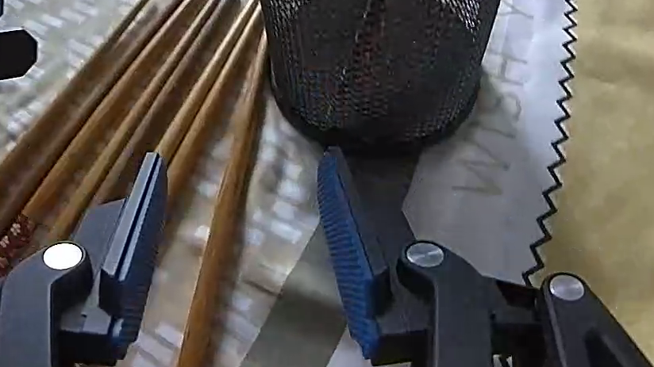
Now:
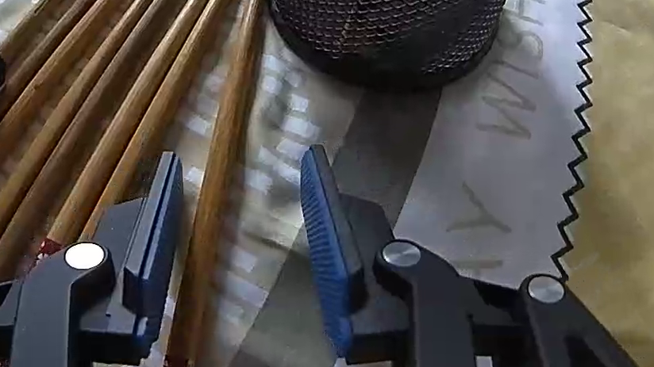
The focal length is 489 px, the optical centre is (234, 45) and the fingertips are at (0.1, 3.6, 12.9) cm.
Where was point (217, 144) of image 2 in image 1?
[221, 205]
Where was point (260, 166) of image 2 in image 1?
[256, 224]
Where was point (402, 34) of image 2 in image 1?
[382, 106]
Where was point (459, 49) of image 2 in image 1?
[437, 116]
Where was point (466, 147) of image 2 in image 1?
[439, 208]
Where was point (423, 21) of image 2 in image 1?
[402, 93]
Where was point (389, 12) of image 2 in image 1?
[370, 88]
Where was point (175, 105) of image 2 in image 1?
[188, 170]
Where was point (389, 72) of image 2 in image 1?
[371, 140]
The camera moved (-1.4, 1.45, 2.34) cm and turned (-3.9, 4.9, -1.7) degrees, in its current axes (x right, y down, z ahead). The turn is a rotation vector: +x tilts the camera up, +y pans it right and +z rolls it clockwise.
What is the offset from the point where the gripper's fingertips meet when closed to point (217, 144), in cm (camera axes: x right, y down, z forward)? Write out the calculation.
In image 1: (221, 205)
Lens distortion: small
Corrected for the turn = (221, 205) rotated by (3.9, -4.9, 1.7) degrees = (175, 169)
Parallax in x = 175 - 217 = -42 px
Pixels from centre = 175 - 234 = -59 px
Depth = (focal length * move right - pixels from centre * move ahead) / parallax = (489 * (-1.4) - (-59) * 2.34) / (-42) = (-684.6 - (-138.06)) / (-42) = -546.54 / (-42) = 13.0 cm
Right of the camera = (x - centre x) * depth / focal length = (217 - 234) * 13.0 / 489 = -0.5 cm
Down from the camera = (y - centre y) * depth / focal length = (144 - 45) * 13.0 / 489 = 2.6 cm
Offset = (right, down, depth) - fingertips = (-0.5, 2.6, 13.0) - (0.1, 3.6, 12.9) = (-0.6, -1.0, 0.1) cm
Is that point where the fingertips would close? yes
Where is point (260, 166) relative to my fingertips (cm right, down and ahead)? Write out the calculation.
In image 1: (256, 224)
Lens distortion: small
Corrected for the turn = (256, 224) rotated by (3.9, -4.9, 1.7) degrees = (209, 187)
Parallax in x = 209 - 260 = -51 px
Pixels from centre = 209 - 234 = -25 px
Depth = (focal length * move right - pixels from centre * move ahead) / parallax = (489 * (-1.4) - (-25) * 2.34) / (-51) = (-684.6 - (-58.5)) / (-51) = -626.1 / (-51) = 12.3 cm
Right of the camera = (x - centre x) * depth / focal length = (260 - 234) * 12.3 / 489 = 0.7 cm
Down from the camera = (y - centre y) * depth / focal length = (166 - 45) * 12.3 / 489 = 3.0 cm
Offset = (right, down, depth) - fingertips = (0.7, 3.0, 12.3) - (0.1, 3.6, 12.9) = (0.6, -0.6, -0.6) cm
Is that point where the fingertips would close? yes
